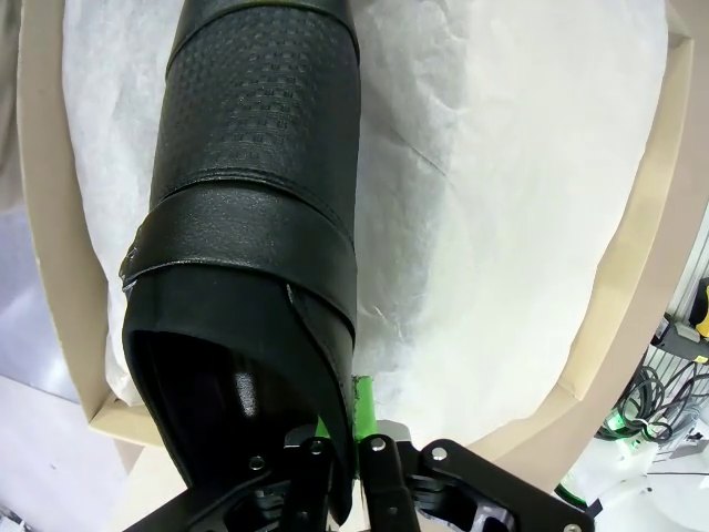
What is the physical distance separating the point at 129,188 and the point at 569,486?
80.1 cm

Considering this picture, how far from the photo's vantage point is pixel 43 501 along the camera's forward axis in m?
2.30

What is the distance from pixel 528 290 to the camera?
9.32 inches

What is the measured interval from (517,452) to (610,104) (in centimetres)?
39.0

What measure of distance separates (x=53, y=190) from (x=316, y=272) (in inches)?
7.60

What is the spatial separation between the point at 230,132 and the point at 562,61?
16.2 centimetres

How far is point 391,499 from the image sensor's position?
82 millimetres

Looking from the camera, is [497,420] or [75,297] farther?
[497,420]

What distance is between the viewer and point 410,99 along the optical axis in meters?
0.15

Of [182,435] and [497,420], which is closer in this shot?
[182,435]

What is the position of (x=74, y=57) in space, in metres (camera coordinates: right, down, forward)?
(-0.143, -0.114, 0.150)

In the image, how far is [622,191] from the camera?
0.23 metres

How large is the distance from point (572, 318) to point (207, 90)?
11.43 inches

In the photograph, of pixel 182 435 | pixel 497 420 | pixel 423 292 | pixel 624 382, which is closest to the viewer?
pixel 182 435

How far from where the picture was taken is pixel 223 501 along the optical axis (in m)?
0.09

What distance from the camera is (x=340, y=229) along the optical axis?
0.353ft

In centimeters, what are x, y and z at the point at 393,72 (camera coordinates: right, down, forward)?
(1.6, -8.2, 14.6)

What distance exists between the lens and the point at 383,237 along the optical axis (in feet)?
0.58

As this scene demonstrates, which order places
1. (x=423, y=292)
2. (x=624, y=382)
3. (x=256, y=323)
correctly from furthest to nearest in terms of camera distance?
(x=624, y=382), (x=423, y=292), (x=256, y=323)

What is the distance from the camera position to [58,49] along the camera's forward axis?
15.3cm

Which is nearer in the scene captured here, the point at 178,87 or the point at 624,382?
the point at 178,87

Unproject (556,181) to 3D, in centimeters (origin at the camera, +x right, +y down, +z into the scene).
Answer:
(11.3, -5.4, 20.0)

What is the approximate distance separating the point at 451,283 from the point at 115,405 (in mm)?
261
